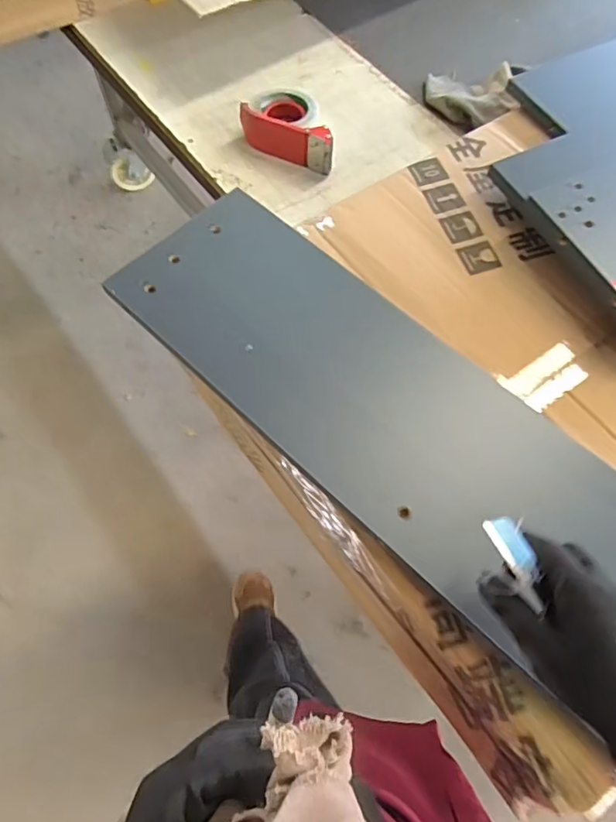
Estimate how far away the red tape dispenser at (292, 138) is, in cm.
83.3
